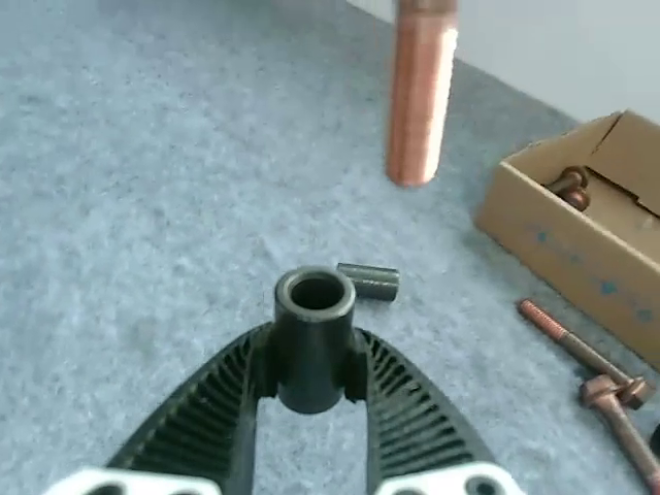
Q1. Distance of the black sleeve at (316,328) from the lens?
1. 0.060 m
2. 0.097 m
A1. 2. 0.097 m

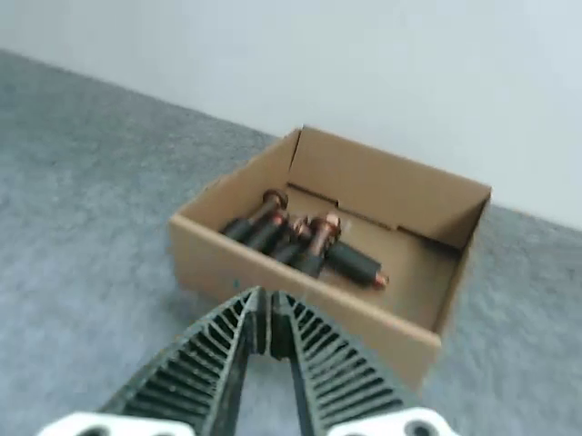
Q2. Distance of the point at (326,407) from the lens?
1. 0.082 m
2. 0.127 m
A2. 1. 0.082 m

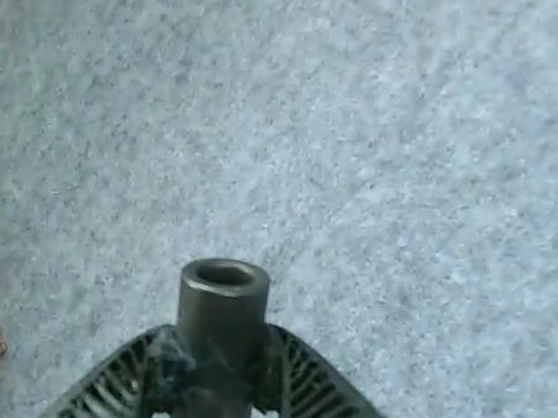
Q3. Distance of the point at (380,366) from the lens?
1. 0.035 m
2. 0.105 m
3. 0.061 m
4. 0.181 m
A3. 4. 0.181 m

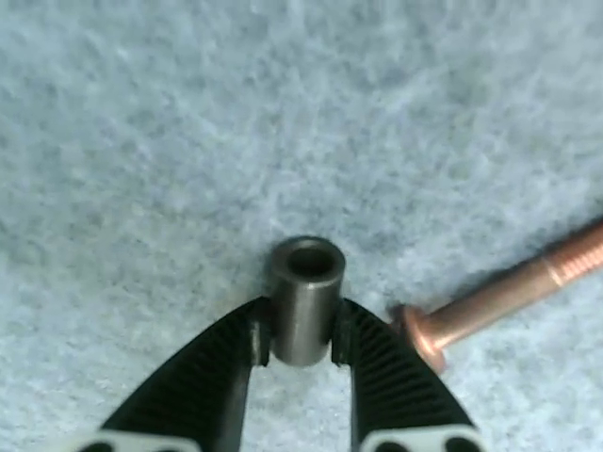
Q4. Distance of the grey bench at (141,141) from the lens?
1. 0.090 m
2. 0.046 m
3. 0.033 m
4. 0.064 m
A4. 1. 0.090 m

